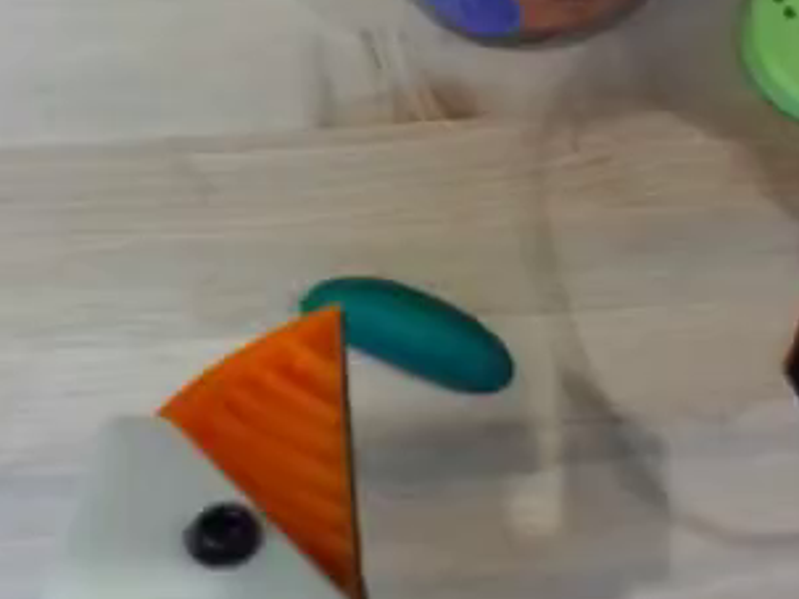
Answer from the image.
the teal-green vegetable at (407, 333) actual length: 90 mm
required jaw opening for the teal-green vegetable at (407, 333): 33 mm
